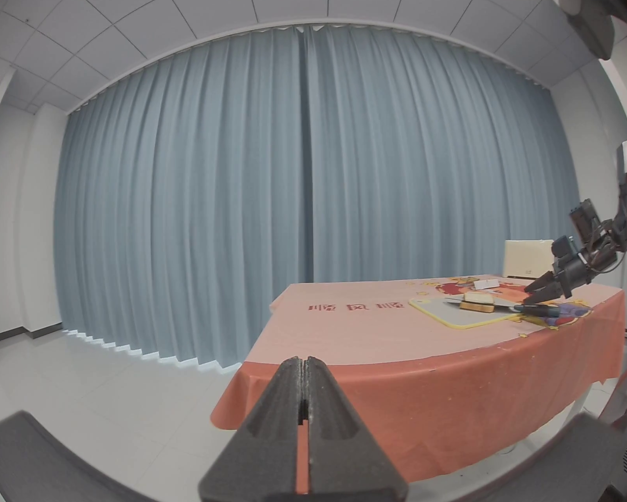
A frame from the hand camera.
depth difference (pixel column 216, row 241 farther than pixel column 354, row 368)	1.04 m
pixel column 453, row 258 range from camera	1.29 m
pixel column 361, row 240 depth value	1.32 m
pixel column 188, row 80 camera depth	1.23 m
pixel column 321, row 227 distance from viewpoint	1.24 m
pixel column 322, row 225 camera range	1.25 m
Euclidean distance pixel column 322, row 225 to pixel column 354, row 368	1.06 m
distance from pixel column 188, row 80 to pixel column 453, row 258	2.52 m
